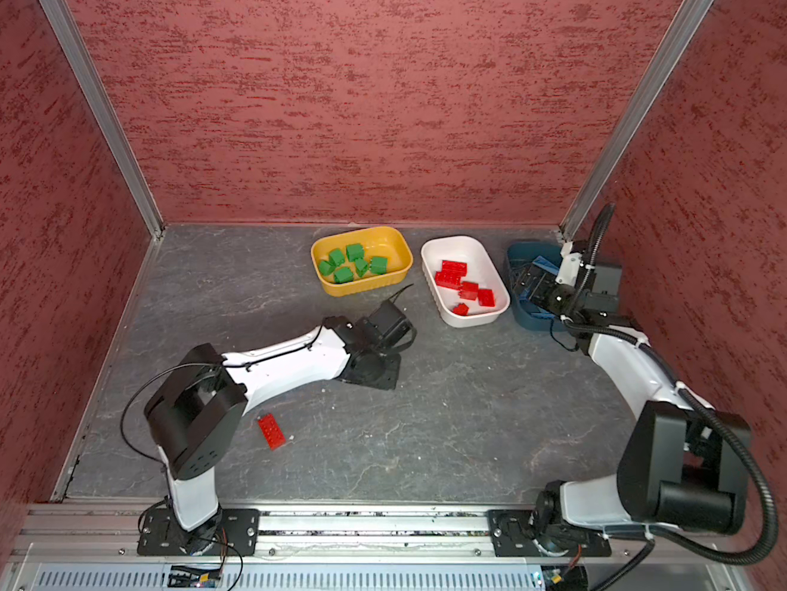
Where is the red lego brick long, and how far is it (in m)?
(274, 436), 0.853 m
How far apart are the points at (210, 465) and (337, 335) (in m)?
0.23
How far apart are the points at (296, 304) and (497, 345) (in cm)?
49.2
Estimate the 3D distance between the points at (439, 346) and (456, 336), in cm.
4.8
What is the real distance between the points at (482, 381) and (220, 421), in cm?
66.2
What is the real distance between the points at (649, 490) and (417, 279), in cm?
71.7
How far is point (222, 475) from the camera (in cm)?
82.6
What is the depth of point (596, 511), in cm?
57.3
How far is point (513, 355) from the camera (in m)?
0.99
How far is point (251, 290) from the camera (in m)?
1.11
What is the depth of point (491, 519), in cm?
76.9
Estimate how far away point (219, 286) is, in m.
1.11
